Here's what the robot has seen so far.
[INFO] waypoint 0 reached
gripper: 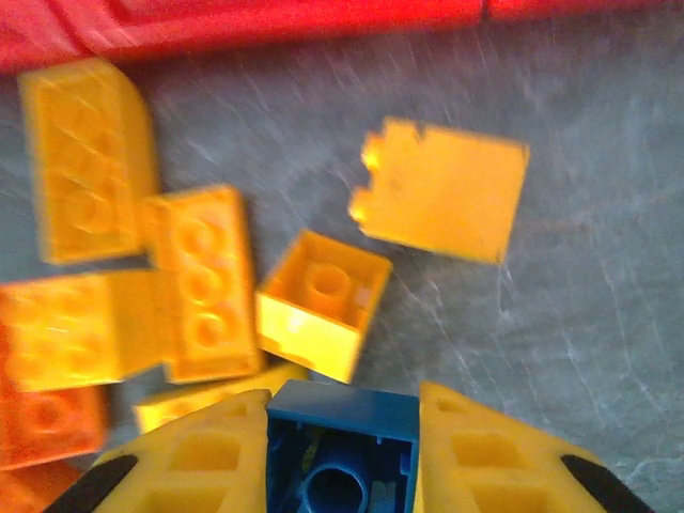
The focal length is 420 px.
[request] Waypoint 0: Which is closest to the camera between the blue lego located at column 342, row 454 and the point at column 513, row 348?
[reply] blue lego located at column 342, row 454
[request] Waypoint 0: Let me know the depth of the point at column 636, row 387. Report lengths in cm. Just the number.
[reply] 13.2
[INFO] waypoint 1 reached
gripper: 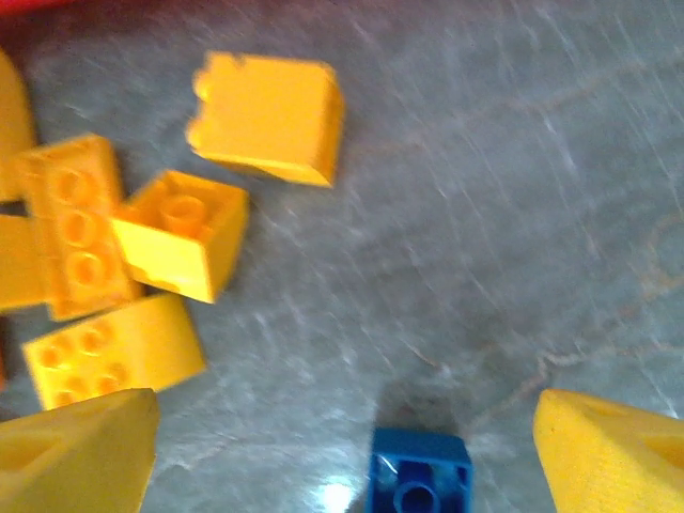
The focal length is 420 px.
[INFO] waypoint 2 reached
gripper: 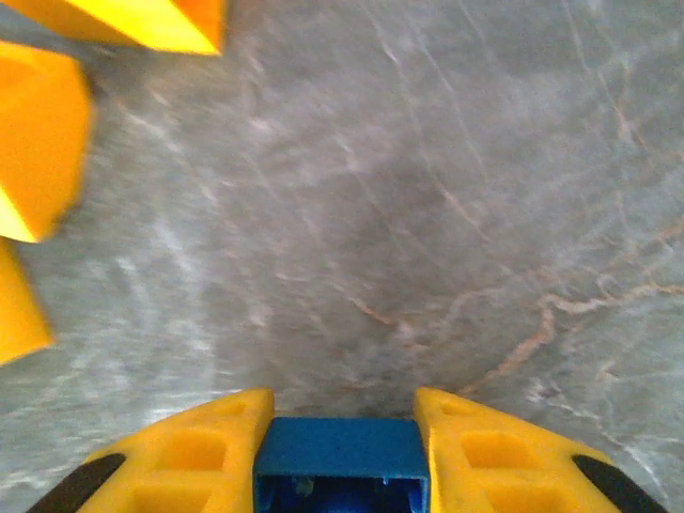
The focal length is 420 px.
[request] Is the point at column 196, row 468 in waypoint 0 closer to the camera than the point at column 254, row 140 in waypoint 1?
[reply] Yes
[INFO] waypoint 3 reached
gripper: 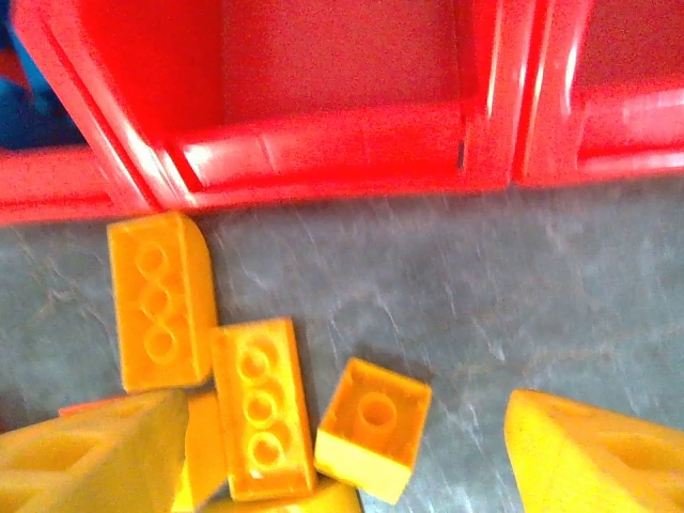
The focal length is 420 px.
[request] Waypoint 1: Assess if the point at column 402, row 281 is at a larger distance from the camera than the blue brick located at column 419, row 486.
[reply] Yes
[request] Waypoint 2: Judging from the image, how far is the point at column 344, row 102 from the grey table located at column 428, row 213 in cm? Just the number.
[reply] 3.2
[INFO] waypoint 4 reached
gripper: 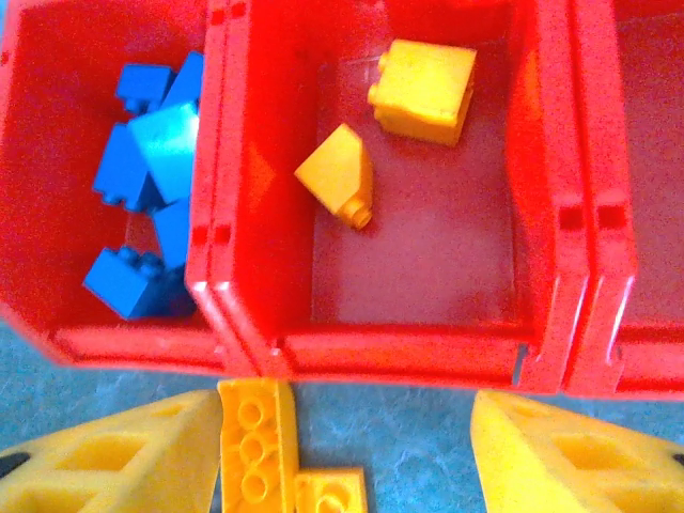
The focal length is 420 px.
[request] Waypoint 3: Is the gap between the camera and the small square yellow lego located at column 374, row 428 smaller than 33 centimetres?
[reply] Yes
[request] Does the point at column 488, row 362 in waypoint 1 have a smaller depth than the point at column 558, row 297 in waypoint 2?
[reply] No
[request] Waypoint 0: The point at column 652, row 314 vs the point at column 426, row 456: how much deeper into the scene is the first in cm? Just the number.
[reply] 6.7
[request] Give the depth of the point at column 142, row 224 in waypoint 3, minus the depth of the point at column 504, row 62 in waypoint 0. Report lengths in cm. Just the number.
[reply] 2.2
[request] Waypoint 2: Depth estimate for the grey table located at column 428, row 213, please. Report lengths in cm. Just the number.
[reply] 9.7
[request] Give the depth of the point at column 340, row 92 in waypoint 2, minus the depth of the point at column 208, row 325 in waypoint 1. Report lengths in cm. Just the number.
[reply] -6.3
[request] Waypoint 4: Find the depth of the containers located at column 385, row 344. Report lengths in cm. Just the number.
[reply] 16.0
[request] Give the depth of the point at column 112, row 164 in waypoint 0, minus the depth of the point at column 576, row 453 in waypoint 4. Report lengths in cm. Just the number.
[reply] 6.7
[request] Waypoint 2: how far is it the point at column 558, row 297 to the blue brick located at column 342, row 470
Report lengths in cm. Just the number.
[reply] 6.1
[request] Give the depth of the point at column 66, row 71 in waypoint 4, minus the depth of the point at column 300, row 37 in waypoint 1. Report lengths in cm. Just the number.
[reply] 5.8
